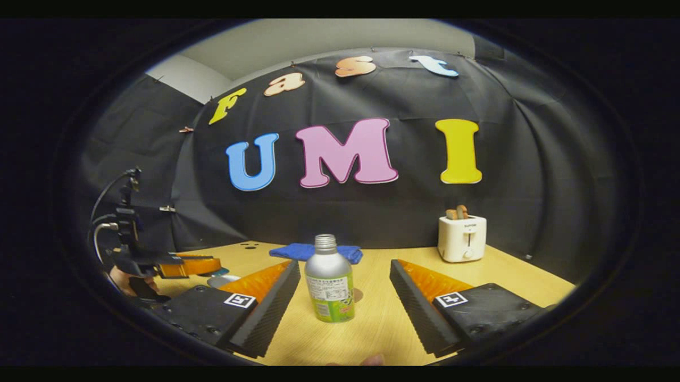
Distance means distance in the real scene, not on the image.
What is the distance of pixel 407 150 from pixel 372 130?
0.175 metres

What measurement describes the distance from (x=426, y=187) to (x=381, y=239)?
0.309 metres

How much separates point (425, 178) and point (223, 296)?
2.494 feet

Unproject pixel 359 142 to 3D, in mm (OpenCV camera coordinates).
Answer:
(82, -237, 769)

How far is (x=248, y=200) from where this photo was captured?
0.907 meters

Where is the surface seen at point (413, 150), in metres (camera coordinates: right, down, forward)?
(0.300, -0.197, 0.712)

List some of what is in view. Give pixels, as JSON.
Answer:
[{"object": "silver-and-green water bottle", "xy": [329, 286]}]

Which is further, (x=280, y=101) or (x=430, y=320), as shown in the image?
(x=280, y=101)

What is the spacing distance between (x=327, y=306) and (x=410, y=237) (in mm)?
557

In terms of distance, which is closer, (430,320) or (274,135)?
(430,320)

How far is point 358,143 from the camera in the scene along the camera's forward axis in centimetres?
77.1

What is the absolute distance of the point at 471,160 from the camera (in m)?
0.645

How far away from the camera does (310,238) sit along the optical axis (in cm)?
82.7

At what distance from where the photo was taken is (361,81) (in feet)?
2.537

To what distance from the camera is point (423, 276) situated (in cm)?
10.7

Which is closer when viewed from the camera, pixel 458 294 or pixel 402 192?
pixel 458 294

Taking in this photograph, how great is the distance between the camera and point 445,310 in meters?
0.059

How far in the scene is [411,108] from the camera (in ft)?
2.338
